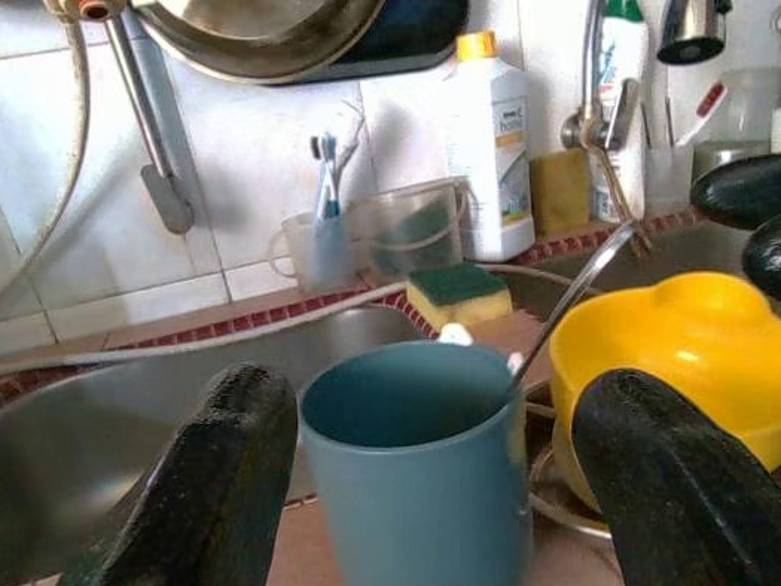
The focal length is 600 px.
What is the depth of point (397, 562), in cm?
20.2
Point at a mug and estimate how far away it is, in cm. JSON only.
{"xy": [417, 478], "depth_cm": 18.6}
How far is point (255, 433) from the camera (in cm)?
8.0
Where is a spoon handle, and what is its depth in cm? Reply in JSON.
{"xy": [566, 304], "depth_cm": 19.0}
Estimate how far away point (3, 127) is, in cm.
56.4
